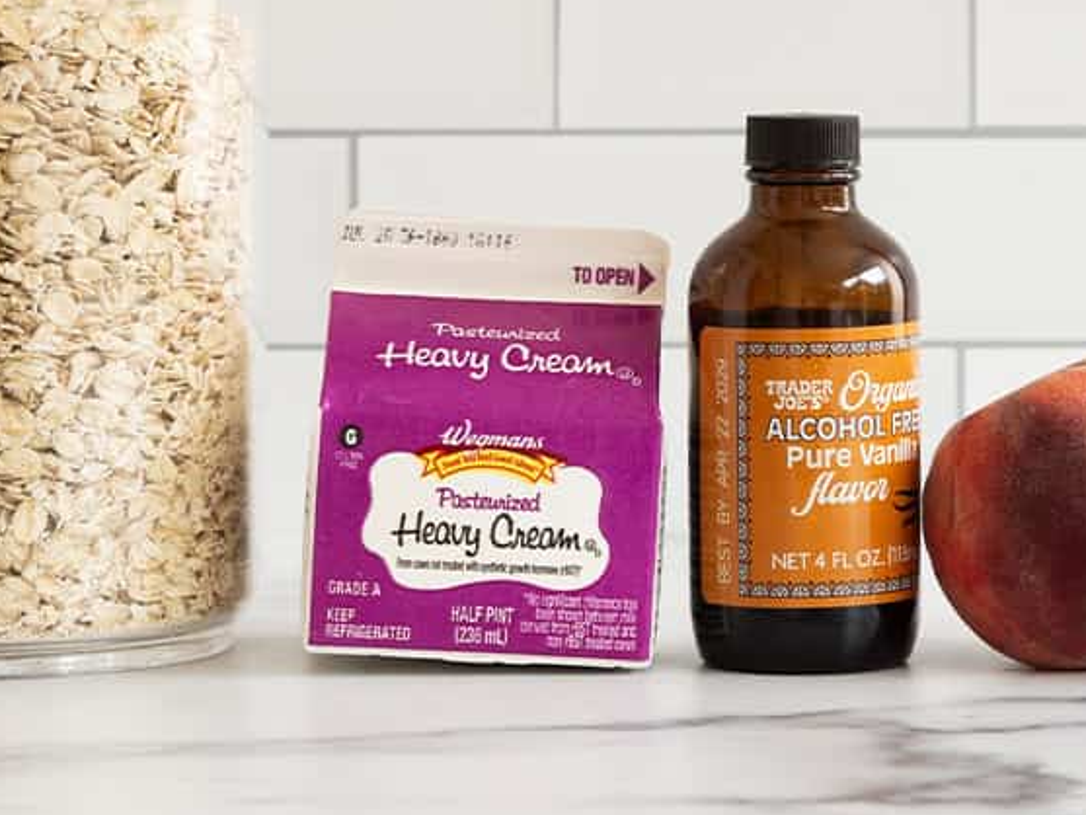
### gripper aperture needed for the amber glass bottle at (806, 418)? A rough figure will do.
5 centimetres

### Before I do anything, I need to know how wide the heavy cream carton is. A rough figure will do.
7 centimetres

### Estimate the distance between the camera and the heavy cream carton. A rough figure will do.
80 centimetres

### Determine the length of the amber glass bottle at (806, 418). A rough figure will do.
12 centimetres

